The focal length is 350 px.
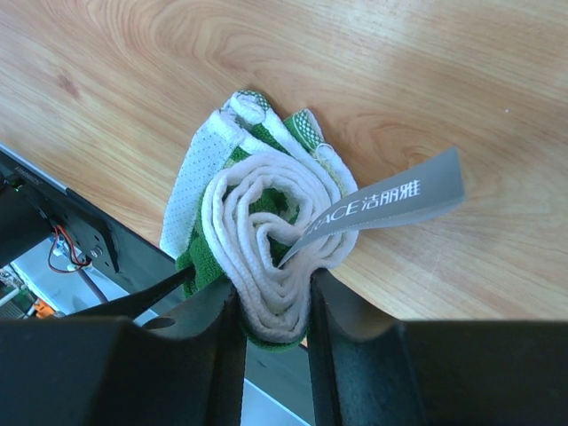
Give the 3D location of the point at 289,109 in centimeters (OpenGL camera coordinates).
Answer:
(0.4, 3.8, -12.8)

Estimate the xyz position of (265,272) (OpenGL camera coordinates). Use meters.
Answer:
(-0.005, -0.020, -0.113)

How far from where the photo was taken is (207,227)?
111 millimetres

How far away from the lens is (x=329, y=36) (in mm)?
104

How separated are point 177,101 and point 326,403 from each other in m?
0.14

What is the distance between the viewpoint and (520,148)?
0.311 ft

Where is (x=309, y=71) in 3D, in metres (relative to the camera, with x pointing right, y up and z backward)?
(0.010, 0.047, -0.115)

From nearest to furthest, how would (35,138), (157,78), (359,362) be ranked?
(359,362)
(157,78)
(35,138)

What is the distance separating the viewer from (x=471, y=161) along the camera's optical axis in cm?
10.4

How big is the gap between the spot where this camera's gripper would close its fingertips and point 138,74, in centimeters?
10.8

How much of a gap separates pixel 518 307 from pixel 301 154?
9.8 cm

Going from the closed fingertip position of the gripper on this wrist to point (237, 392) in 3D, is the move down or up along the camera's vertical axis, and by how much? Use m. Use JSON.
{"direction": "down", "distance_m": 0.030}

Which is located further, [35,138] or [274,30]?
[35,138]

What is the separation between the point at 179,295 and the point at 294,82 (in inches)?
8.97

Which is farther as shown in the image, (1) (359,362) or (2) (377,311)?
(2) (377,311)

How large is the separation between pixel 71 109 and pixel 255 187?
0.542 feet

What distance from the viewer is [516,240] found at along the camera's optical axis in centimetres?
11.1

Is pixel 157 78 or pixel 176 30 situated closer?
pixel 176 30

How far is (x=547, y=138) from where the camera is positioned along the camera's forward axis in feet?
0.30

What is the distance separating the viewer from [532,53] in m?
0.08

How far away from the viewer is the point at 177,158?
0.18 meters

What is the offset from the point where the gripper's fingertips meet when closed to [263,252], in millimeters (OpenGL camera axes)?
(-5, 7, 36)

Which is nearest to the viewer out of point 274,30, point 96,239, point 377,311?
point 377,311

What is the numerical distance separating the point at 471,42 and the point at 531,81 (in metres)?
0.02

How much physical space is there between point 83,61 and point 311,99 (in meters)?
0.13

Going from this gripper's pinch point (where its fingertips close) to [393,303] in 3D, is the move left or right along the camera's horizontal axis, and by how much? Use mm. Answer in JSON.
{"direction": "right", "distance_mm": 54}

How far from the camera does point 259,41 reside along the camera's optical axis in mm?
118
